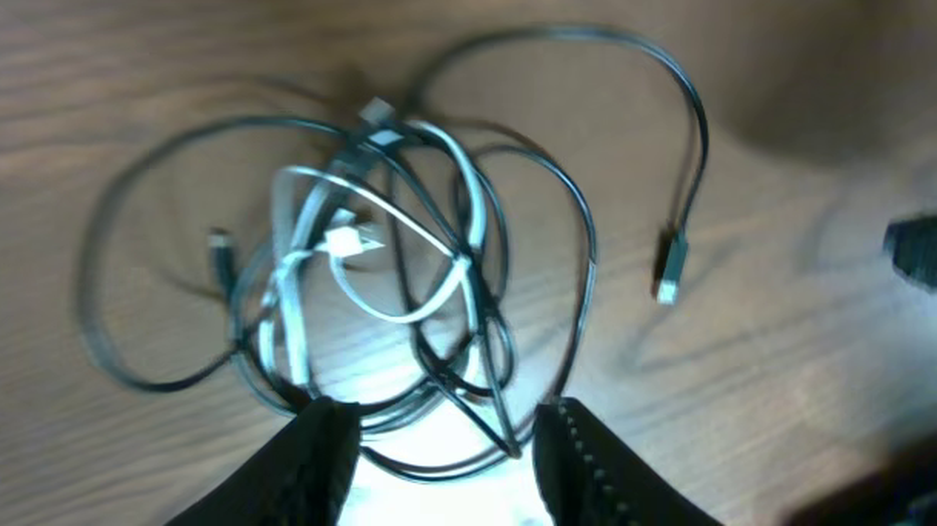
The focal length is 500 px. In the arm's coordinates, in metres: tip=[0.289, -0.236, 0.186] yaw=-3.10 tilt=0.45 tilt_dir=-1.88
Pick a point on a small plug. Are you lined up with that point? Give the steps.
Small plug: at (671, 254)
Where the gripper would land: (391, 295)
Error right in the picture ≈ 0.170 m
Error up in the picture ≈ 0.024 m
Picture right, in the arm's axes = (cos(yaw), sin(yaw)) = (cos(-3.10), sin(-3.10)) = (-0.999, -0.042)
Picture up, in the arm's axes = (-sin(yaw), cos(yaw)) = (0.042, -0.999)
Move = error right × picture right + error up × picture up = 0.170 × (-0.999, -0.042) + 0.024 × (0.042, -0.999) = (-0.169, -0.031) m
Target = tip + move = (0.289, -0.236) + (-0.169, -0.031) = (0.120, -0.267) m
Length of the move = √((-0.169)² + (-0.031)²) = 0.172 m
Lined up (within 0.02 m)? 0.172 ≥ 0.02, so no
